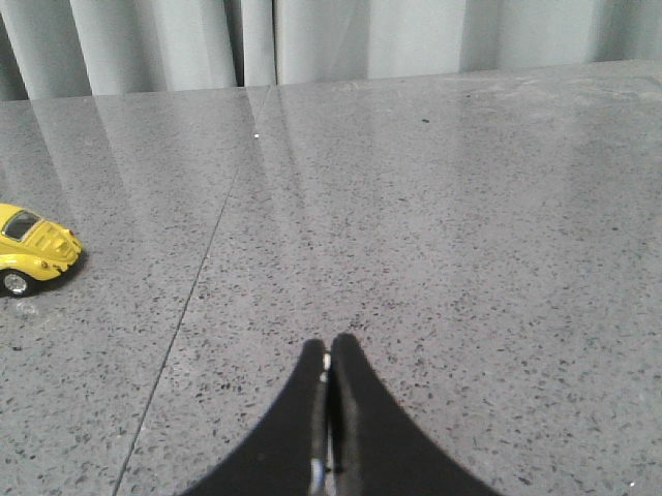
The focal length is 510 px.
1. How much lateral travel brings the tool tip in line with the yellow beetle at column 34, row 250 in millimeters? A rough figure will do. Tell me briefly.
I'd say 158 mm to the left.
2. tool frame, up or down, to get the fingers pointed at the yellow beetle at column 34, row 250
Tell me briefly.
You'd move down.
